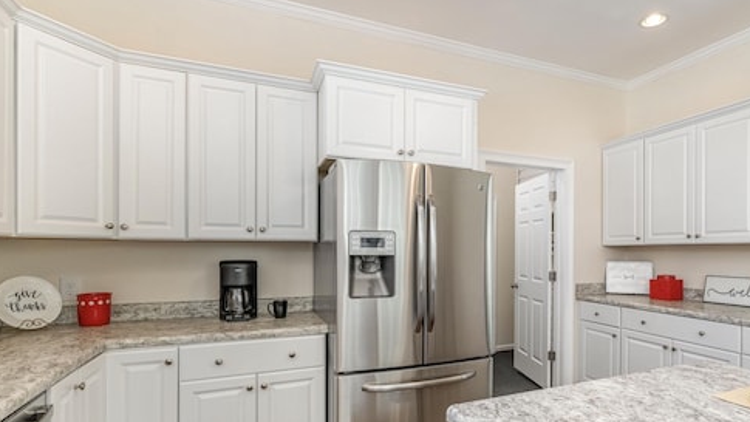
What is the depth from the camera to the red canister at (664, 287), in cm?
332.0
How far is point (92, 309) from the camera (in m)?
2.191
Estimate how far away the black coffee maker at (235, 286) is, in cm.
239.5
